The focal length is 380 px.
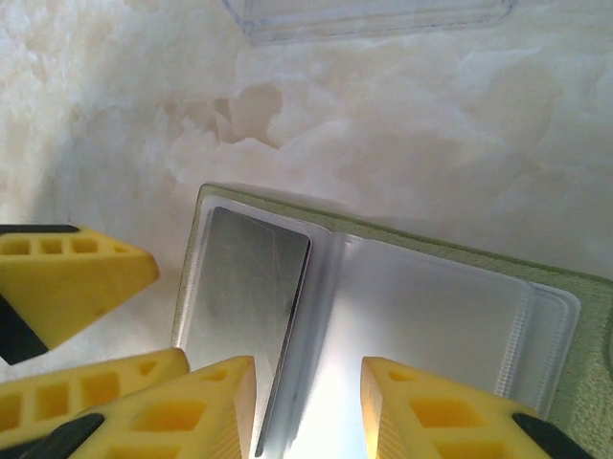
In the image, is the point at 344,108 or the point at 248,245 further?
the point at 248,245

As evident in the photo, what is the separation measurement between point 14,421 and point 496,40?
17.7 centimetres

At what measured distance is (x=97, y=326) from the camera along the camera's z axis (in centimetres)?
22.5

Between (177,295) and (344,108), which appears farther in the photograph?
(177,295)

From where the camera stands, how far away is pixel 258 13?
16.4 centimetres

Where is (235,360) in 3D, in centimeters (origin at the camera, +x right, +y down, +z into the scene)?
(-1.6, 2.9, 8.6)

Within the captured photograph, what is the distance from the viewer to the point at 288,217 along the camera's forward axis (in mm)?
154

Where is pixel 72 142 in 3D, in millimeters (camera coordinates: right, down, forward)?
(-154, -60, 245)

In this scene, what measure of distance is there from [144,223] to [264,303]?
9.1 centimetres

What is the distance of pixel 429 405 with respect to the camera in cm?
7.1

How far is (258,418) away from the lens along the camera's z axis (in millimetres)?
157

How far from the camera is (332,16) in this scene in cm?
14.4

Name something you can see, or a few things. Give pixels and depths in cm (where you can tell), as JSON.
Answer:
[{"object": "empty clear pocket", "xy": [441, 316]}, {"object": "holder", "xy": [431, 244], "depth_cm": 12.4}]

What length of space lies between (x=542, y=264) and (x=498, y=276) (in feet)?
0.040

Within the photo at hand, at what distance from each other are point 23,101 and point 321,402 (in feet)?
1.013

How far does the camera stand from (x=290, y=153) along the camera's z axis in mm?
155

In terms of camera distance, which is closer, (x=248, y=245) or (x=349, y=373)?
(x=349, y=373)

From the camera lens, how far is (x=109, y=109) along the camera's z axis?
223 millimetres
